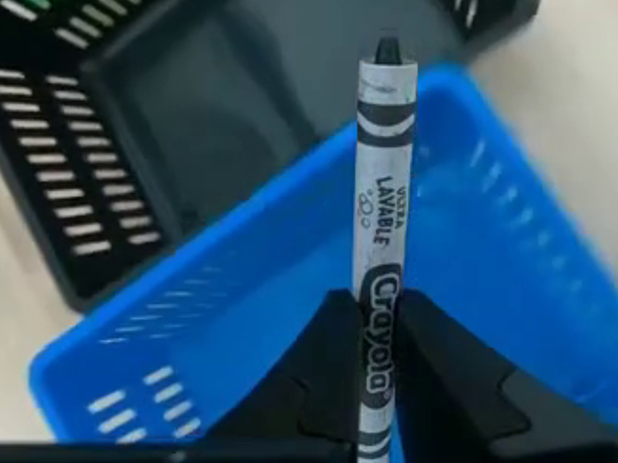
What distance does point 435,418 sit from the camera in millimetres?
78

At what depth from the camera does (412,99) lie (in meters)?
0.093

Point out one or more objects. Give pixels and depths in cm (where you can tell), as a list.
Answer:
- grey crayon (377, 223): 9.8 cm
- wrapped shaft (373, 318)
- blue tray (552, 318): 18.9 cm

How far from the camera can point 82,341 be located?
18.0 cm

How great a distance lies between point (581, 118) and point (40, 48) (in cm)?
18.7

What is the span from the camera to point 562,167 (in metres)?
0.188

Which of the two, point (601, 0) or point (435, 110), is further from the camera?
point (601, 0)

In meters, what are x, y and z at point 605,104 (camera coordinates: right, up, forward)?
(0.091, 0.039, 0.184)

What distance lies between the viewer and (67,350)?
0.181m

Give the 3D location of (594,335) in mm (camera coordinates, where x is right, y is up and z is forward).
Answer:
(79, -29, 168)

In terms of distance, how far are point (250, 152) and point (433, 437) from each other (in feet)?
0.507

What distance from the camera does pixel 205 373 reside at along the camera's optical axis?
0.741 feet

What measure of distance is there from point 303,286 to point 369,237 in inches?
4.59

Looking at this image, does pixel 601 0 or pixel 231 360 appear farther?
pixel 231 360

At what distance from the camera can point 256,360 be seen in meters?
0.220

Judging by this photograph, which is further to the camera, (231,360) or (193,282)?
(231,360)

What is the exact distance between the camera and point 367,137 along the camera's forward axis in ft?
0.308

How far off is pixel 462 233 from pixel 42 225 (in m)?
0.130
